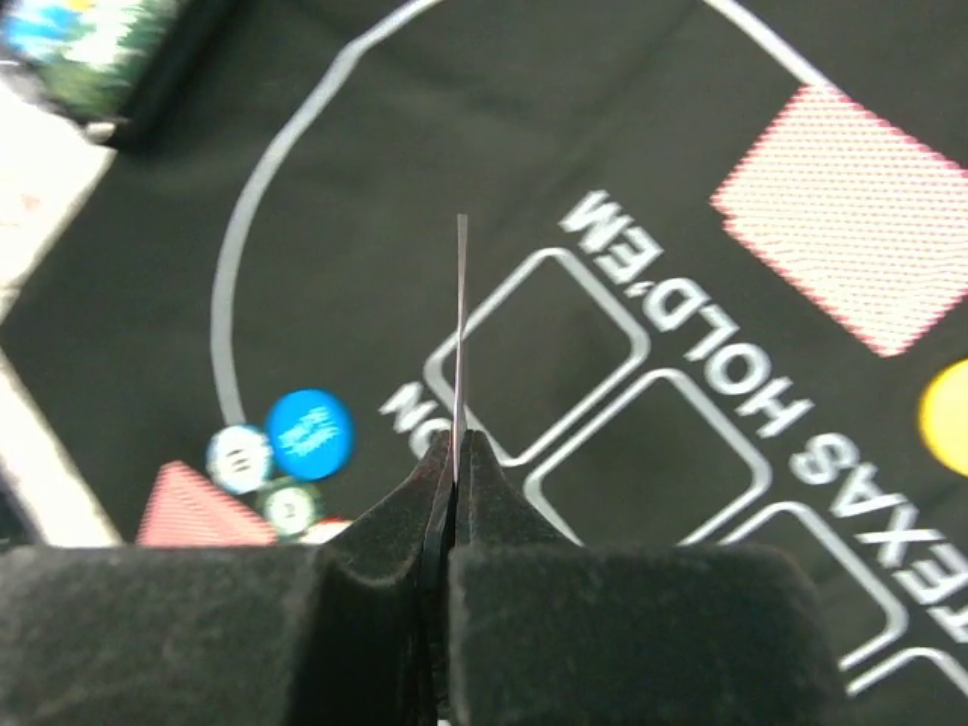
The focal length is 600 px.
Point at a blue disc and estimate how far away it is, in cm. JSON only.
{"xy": [307, 424], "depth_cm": 33.0}
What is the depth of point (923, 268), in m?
0.239
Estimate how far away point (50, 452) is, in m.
0.407
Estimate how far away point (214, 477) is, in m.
0.360
